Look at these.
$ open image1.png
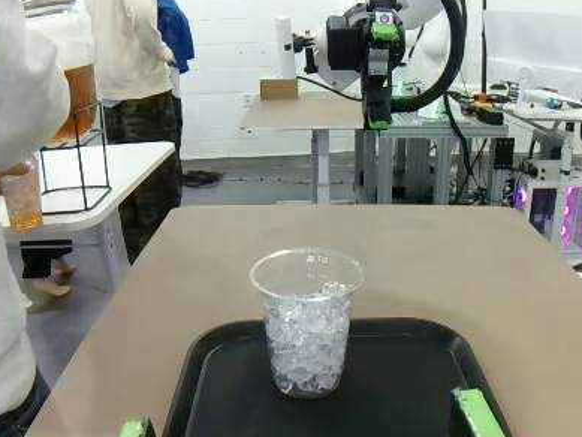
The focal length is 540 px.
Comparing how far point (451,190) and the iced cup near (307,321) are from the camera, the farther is point (451,190).
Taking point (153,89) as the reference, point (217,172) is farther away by 1.77 meters.
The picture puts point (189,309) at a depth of 0.59 meters.
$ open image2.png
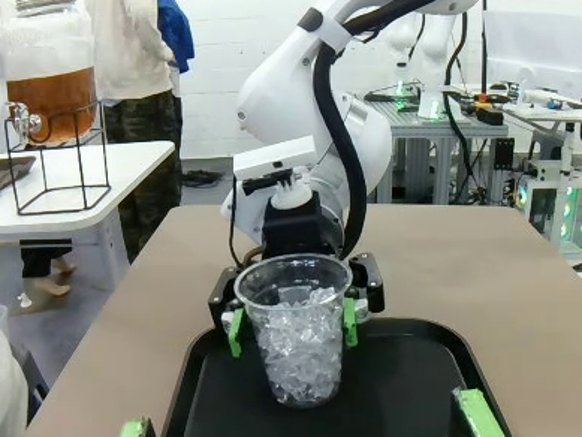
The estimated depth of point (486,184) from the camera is 2.43 meters.
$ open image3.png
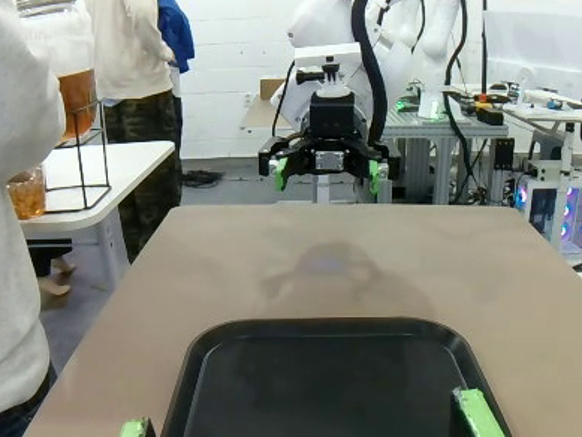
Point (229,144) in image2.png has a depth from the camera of 4.11 meters.
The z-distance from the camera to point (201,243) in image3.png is 0.75 meters.
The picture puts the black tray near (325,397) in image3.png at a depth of 0.44 meters.
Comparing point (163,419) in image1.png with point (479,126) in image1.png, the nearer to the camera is point (163,419) in image1.png.
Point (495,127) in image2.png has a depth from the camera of 2.18 meters.
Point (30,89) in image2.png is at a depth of 0.79 meters.
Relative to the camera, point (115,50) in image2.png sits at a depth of 2.05 meters.
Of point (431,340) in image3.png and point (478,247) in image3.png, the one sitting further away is point (478,247) in image3.png.
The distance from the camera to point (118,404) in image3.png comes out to 0.43 meters.
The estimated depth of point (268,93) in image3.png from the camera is 2.75 meters.
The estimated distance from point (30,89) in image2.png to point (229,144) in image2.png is 3.34 meters.
